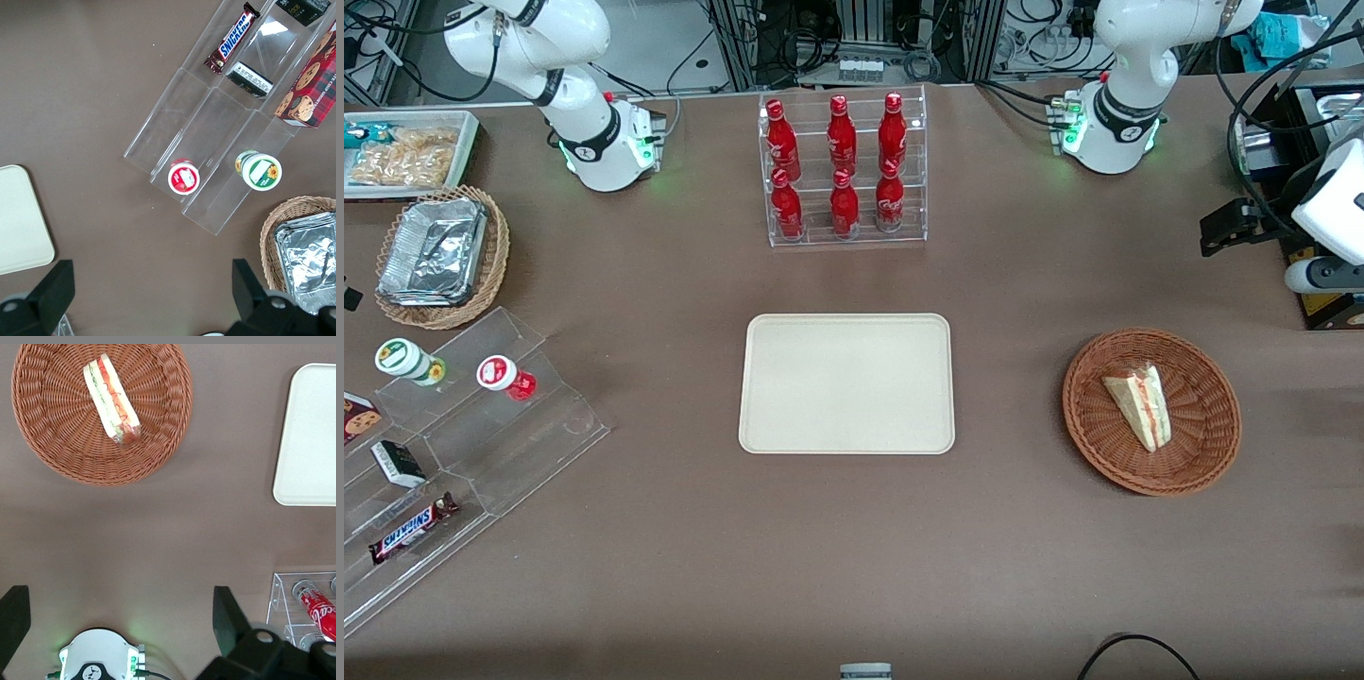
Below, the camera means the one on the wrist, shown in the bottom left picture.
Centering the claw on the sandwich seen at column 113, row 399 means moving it 3.7 cm left and 13.6 cm up.
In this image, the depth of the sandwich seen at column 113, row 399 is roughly 47.2 cm.
